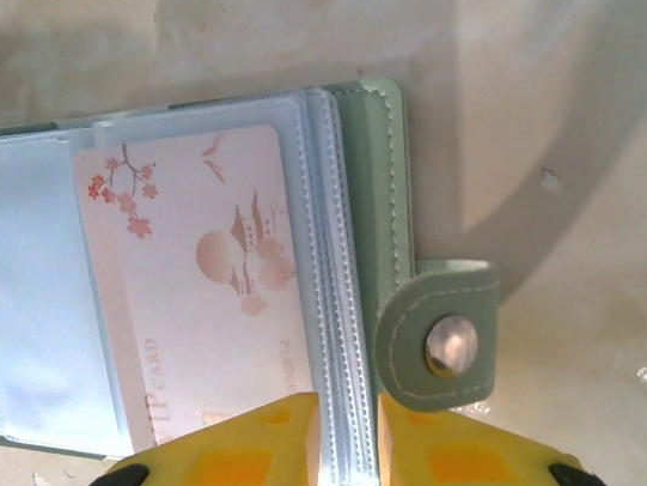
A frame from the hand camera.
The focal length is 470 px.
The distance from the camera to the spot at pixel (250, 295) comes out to 111 mm.
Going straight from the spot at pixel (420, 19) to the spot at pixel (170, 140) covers 62 mm.
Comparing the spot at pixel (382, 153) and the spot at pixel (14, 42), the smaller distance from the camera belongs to the spot at pixel (382, 153).
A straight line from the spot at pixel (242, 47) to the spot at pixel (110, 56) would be 41 mm long.
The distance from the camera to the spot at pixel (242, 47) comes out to 114 mm.
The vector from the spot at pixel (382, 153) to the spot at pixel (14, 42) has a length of 117 mm.
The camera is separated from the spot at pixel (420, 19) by 98 mm.
